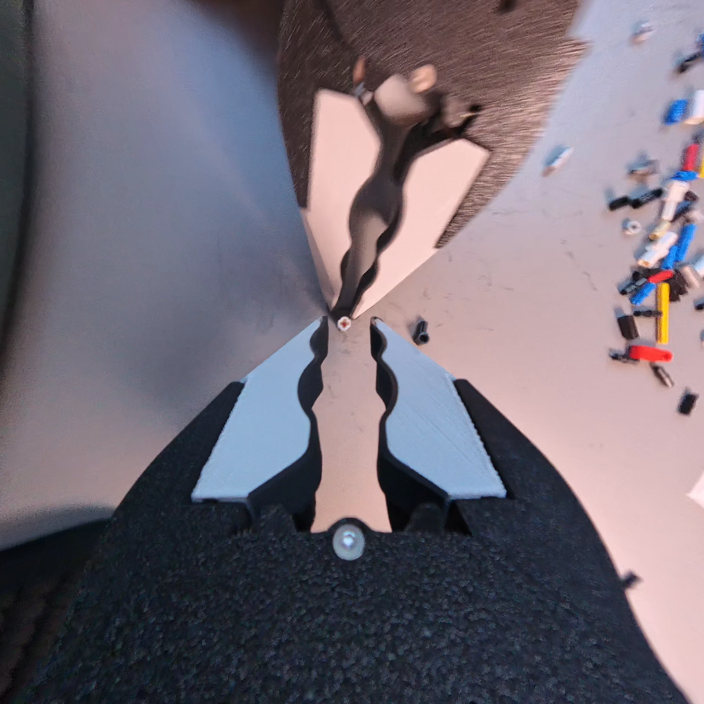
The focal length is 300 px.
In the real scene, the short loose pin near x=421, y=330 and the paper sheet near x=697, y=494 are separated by 23.0 cm, point to point.
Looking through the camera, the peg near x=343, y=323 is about 17.1 cm away.
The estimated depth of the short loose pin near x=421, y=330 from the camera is 18.4 cm.
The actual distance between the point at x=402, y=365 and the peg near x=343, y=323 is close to 7.5 cm.
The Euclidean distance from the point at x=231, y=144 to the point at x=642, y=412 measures 31.7 cm.
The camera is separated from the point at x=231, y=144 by 17.4 cm.
